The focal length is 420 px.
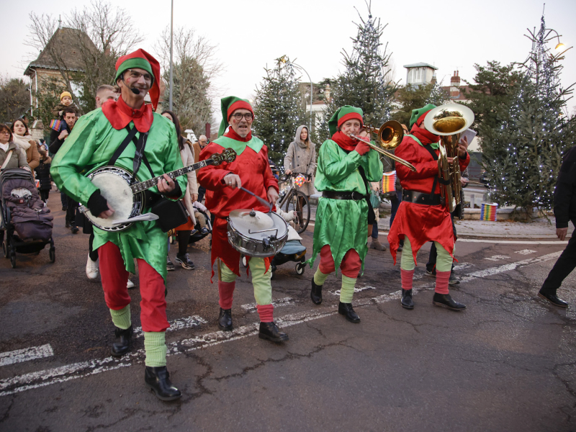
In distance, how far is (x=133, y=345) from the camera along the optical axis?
3.35 meters

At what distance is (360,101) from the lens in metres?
10.5

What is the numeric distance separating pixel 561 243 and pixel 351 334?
6.81 m

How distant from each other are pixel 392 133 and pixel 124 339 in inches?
116

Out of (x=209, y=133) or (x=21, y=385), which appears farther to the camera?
(x=209, y=133)

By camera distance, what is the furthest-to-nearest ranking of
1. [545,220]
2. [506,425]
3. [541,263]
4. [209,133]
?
[209,133] → [545,220] → [541,263] → [506,425]

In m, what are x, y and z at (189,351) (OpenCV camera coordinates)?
(-0.78, 1.07, 3.30)

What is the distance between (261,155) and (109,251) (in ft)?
4.84

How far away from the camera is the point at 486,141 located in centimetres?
1129

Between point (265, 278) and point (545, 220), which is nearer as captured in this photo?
point (265, 278)

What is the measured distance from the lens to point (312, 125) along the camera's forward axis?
14.7 m

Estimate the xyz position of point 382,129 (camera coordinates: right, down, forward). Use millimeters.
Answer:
(890, -816, 3936)

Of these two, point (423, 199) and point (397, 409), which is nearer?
point (397, 409)

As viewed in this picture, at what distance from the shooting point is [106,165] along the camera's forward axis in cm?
268

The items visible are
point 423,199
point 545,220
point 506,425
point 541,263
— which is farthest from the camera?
point 545,220

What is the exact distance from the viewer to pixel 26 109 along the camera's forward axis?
134ft

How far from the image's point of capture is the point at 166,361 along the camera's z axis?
3.12 metres

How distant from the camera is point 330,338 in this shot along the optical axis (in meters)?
3.67

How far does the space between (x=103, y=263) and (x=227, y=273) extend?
3.69 ft

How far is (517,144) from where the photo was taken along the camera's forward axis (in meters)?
10.4

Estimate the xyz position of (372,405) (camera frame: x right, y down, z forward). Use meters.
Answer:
(0.54, 1.21, 2.68)

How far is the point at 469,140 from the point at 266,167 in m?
2.57

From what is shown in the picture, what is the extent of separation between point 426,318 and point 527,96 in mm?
8747
